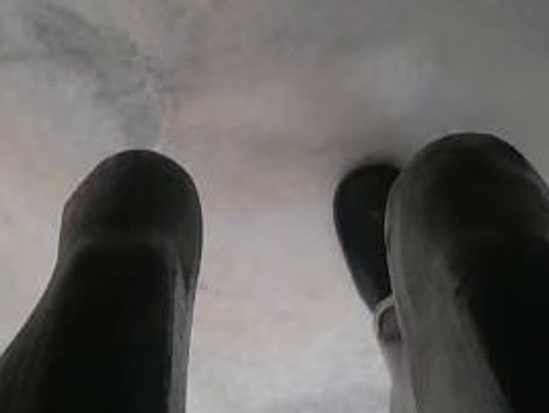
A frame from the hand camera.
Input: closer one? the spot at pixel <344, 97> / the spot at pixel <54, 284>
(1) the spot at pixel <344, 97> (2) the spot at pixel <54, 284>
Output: 2
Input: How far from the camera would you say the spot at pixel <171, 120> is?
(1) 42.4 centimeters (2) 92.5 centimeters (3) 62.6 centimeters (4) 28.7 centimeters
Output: 3
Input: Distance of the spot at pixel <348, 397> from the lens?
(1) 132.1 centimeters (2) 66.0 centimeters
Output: 2
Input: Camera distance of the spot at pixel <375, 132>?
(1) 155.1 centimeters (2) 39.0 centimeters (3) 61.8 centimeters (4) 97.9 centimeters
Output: 3
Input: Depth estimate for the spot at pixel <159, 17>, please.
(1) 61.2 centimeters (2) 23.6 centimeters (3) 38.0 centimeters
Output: 1
